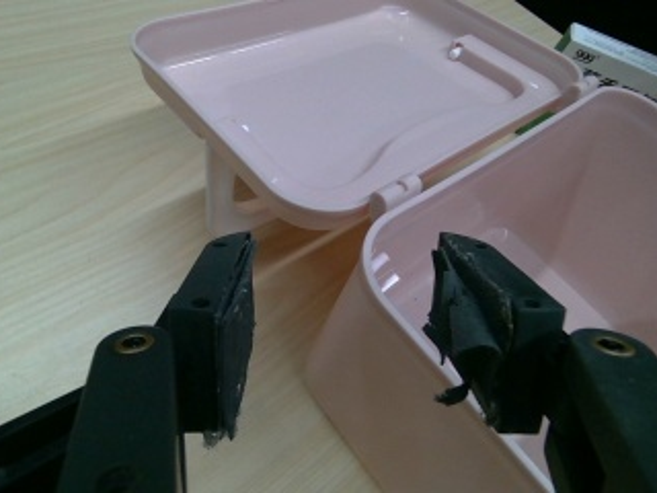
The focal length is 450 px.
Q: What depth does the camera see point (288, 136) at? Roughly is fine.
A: 22 centimetres
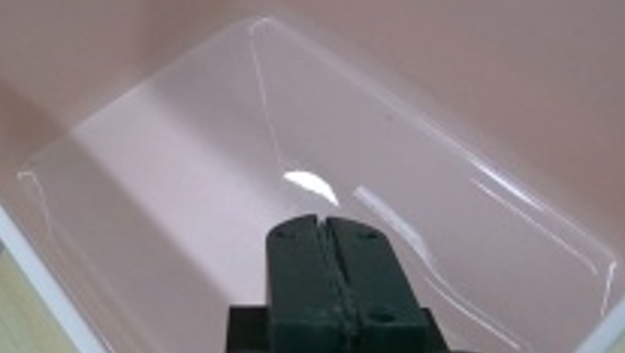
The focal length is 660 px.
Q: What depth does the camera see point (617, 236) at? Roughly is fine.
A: 23 centimetres
